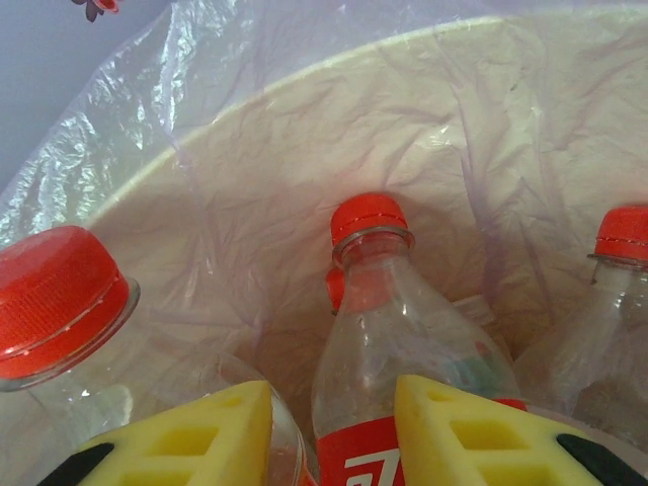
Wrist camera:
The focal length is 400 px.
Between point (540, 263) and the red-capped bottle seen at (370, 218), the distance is 9.1 centimeters.
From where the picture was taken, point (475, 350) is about 11.2 centimeters away.
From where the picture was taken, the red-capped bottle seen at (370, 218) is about 14.1 centimeters away.
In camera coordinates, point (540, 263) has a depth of 17.8 centimeters.
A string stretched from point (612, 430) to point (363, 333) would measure 8.6 centimeters.
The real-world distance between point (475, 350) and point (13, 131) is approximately 64.9 centimeters.
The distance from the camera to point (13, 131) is 52.6 centimeters.
